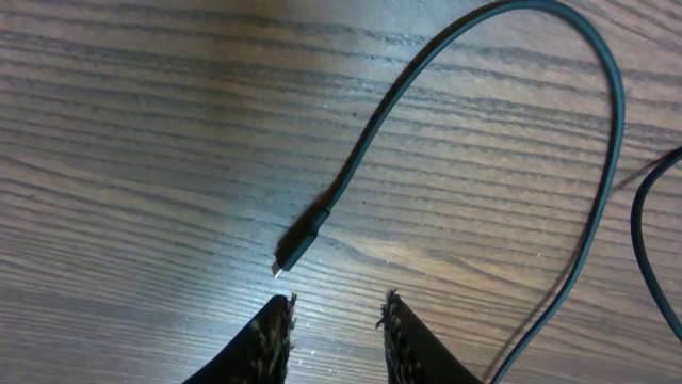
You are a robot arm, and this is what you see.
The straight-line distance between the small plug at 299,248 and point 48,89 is one hundred twenty millimetres.
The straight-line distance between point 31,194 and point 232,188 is eighty-six millimetres.
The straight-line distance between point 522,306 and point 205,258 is one hundred eighty millimetres.
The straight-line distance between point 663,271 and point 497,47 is one hundred seventy-five millimetres.
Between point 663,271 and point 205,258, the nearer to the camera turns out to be point 205,258.
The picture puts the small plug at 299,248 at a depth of one hundred sixty-nine millimetres.
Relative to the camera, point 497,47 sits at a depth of one hundred forty millimetres.
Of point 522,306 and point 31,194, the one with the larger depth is point 522,306.
